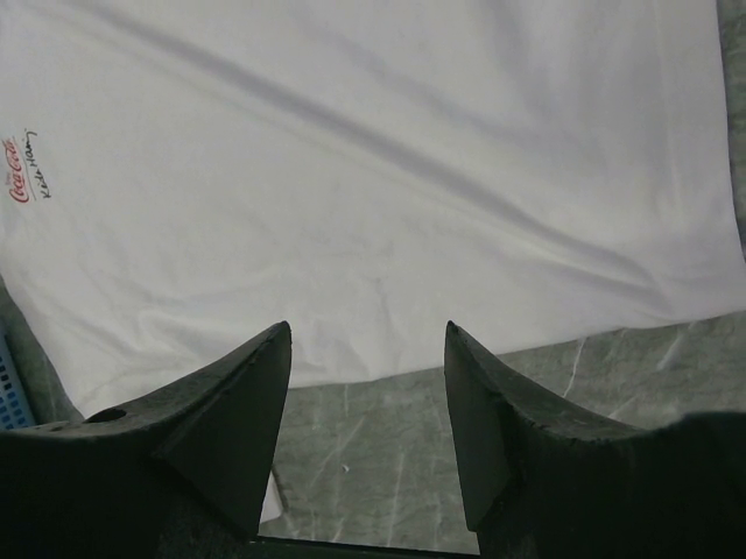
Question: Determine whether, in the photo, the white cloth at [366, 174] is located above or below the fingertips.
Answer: The white cloth at [366, 174] appears above the fingertips in the photo.

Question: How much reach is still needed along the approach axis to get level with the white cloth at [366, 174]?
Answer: 6.6 inches along the approach axis.

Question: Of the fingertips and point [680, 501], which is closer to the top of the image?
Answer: The fingertips are nearer the top of the image than point [680, 501].

